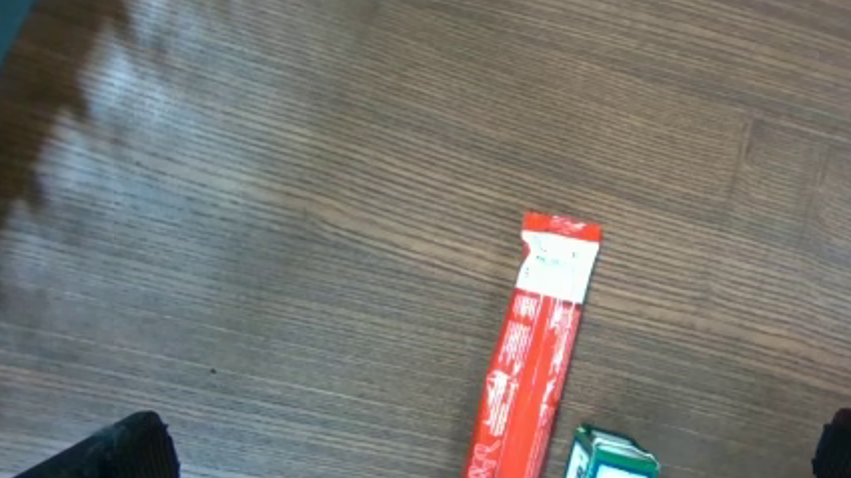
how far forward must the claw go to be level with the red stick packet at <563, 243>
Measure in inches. Approximately 6.0 inches.
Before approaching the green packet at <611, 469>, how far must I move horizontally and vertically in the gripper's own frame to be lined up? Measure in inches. You'd move 1.5 inches right and 4.1 inches down.
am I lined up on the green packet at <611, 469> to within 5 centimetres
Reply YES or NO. NO.
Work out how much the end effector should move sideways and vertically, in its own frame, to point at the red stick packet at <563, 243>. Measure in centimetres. You'd move 2.5 centimetres right and 4.8 centimetres down.
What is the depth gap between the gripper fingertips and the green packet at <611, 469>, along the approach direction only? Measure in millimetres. 92 millimetres.
